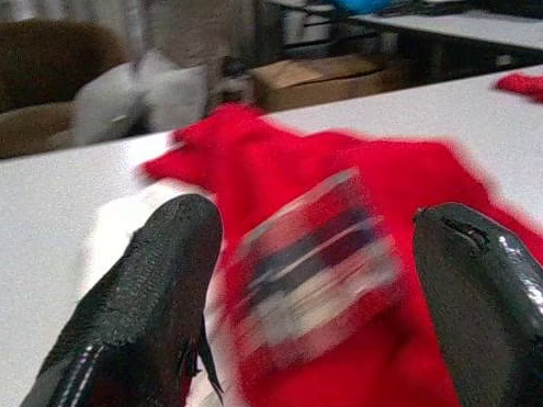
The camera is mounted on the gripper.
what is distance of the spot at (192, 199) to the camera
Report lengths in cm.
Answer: 9.8 centimeters
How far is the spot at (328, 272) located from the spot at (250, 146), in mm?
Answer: 174 millimeters
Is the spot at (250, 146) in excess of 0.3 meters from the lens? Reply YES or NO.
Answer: YES
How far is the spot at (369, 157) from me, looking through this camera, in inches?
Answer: 9.9 inches
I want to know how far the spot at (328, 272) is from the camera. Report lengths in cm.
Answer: 20.5 centimeters
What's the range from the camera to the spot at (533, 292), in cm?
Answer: 6.4 centimeters
